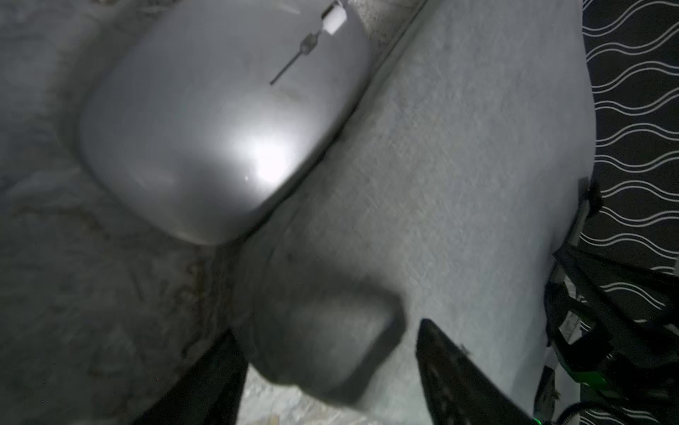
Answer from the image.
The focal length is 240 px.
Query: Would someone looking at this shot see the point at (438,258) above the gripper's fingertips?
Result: Yes.
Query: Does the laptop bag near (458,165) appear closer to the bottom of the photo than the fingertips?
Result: No.
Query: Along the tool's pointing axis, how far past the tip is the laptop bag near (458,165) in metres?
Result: 0.046 m more.
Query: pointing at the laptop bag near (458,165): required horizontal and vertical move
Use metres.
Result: Move 0.058 m to the right and 0.053 m up to align with the laptop bag near (458,165).
